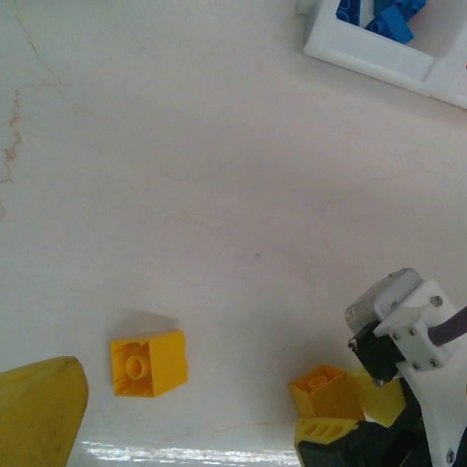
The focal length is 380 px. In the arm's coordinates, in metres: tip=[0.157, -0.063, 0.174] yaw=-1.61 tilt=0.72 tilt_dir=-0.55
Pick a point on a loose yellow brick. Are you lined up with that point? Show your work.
Loose yellow brick: at (149, 363)
Going straight down, the gripper lands at: (177, 330)
Offset right in the picture: about -0.017 m
Offset up in the picture: about -0.018 m
Picture right, in the arm's axes = (cos(yaw), sin(yaw)) = (cos(-1.61), sin(-1.61)) = (-0.039, -0.999)
Picture up, in the arm's axes = (-sin(yaw), cos(yaw)) = (0.999, -0.039)
Move = offset right * picture right + offset up * picture up = -0.017 * (-0.039, -0.999) + (-0.018) * (0.999, -0.039) = (-0.017, 0.018) m
New position = tip + move = (0.157, -0.063) + (-0.017, 0.018) = (0.140, -0.045) m
Distance to move = sqrt((-0.017)^2 + 0.018^2) = 0.025 m
Lined up (within 0.02 m)? 0.025 >= 0.02, so no
